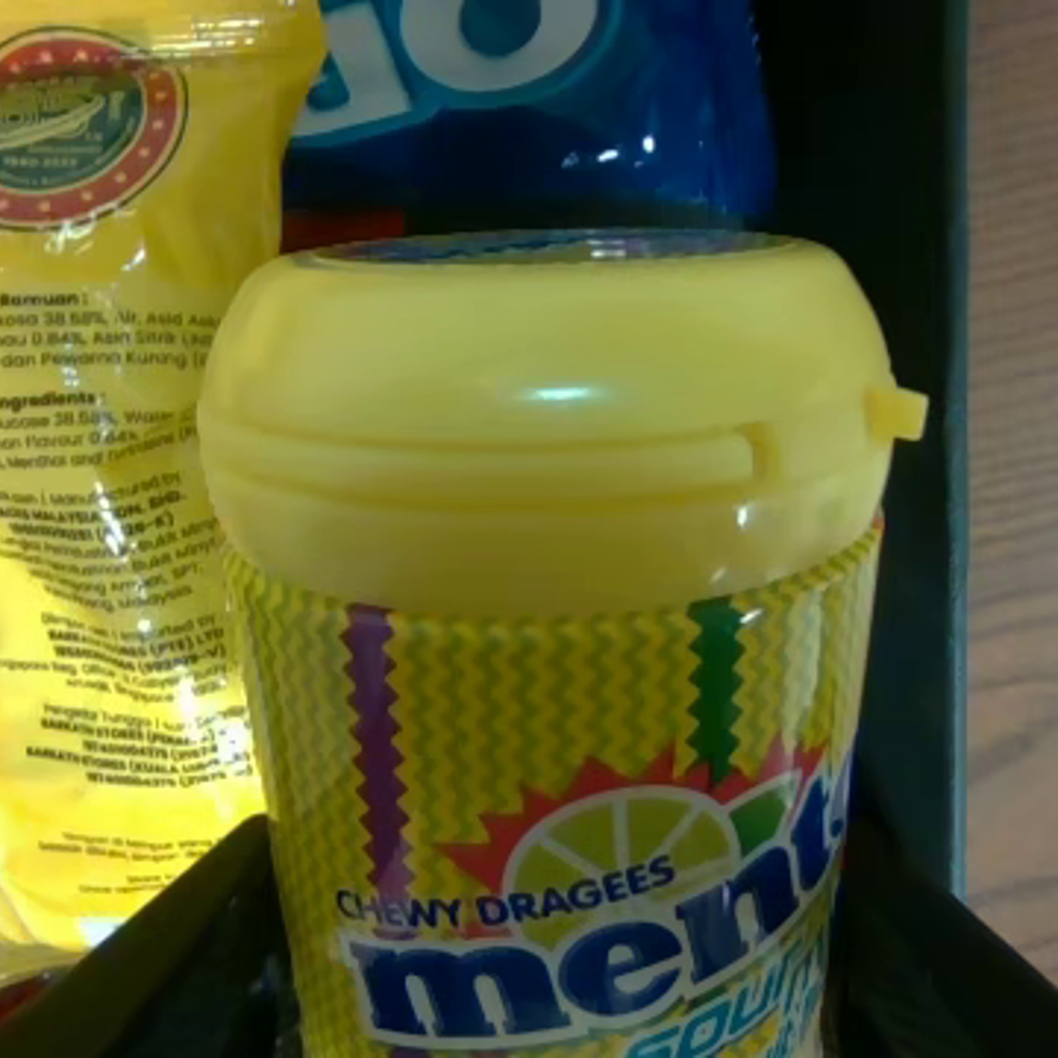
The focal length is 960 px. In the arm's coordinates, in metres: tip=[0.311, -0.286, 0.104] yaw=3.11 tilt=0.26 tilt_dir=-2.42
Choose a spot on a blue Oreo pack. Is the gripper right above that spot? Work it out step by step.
Blue Oreo pack: at (506, 113)
Where the gripper would land: (443, 543)
Offset right in the image ≈ 0.007 m
Offset up in the image ≈ 0.079 m
Image right, in the arm's axes = (cos(yaw), sin(yaw)) = (cos(3.11), sin(3.11)) = (-1.000, 0.032)
Image up, in the arm's axes = (-sin(yaw), cos(yaw)) = (-0.032, -1.000)
Move = offset right × image right + offset up × image up = 0.007 × (-1.000, 0.032) + 0.079 × (-0.032, -1.000) = (-0.010, -0.079) m
Goal = tip + move = (0.311, -0.286) + (-0.010, -0.079) = (0.301, -0.365) m
Length of the move = √((-0.010)² + (-0.079)²) = 0.080 m
Lined up (within 0.02 m)? 0.080 ≥ 0.02, so no
